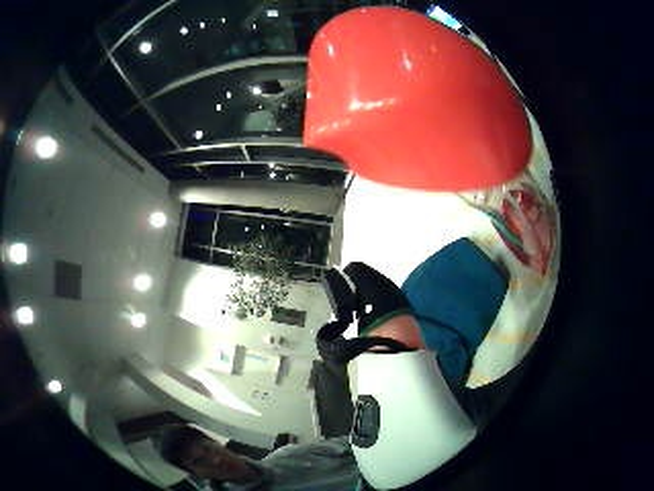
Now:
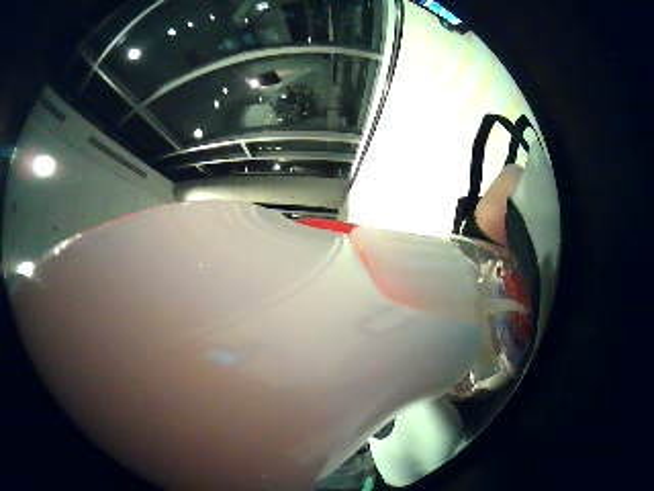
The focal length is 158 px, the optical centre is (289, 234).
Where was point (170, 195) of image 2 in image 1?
[166, 193]
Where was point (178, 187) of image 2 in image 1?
[174, 185]
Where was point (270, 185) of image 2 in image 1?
[267, 190]
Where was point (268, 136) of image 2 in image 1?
[268, 141]
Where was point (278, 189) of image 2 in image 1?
[275, 194]
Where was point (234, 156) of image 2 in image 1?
[233, 159]
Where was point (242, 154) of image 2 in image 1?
[241, 157]
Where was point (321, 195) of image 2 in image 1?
[316, 203]
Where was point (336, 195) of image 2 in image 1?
[330, 203]
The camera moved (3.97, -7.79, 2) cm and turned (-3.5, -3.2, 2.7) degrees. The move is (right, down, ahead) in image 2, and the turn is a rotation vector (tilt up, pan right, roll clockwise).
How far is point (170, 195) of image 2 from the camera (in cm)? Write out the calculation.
Same point in image 1: (166, 193)
Lens distortion: too large to triangulate
Depth ≈ 309.1 cm
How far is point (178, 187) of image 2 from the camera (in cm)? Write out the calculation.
Same point in image 1: (174, 185)
Lens distortion: too large to triangulate
Depth ≈ 303.8 cm
